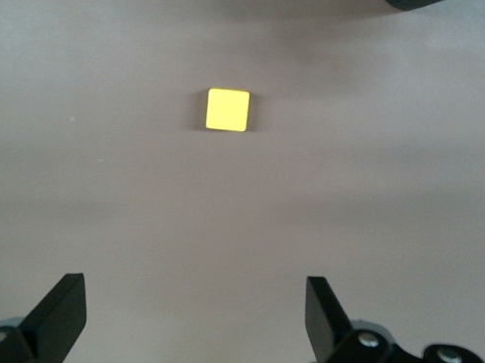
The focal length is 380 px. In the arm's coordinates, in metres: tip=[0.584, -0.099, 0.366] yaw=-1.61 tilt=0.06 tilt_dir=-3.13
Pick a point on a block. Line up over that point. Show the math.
Block: at (228, 109)
Going straight down, the gripper lands at: (212, 146)
Error right in the picture ~ 0.022 m
Error up in the picture ~ 0.056 m
Picture right, in the arm's axes = (cos(yaw), sin(yaw)) = (cos(-1.61), sin(-1.61)) = (-0.039, -0.999)
Picture up, in the arm's axes = (-sin(yaw), cos(yaw)) = (0.999, -0.039)
Move = error right * picture right + error up * picture up = 0.022 * (-0.039, -0.999) + 0.056 * (0.999, -0.039) = (0.055, -0.024) m
Target = tip + move = (0.584, -0.099) + (0.055, -0.024) = (0.639, -0.123) m
Length of the move = sqrt(0.055**2 + (-0.024)**2) = 0.060 m
Lined up to begin with (within 0.02 m)? 0.060 >= 0.02, so no
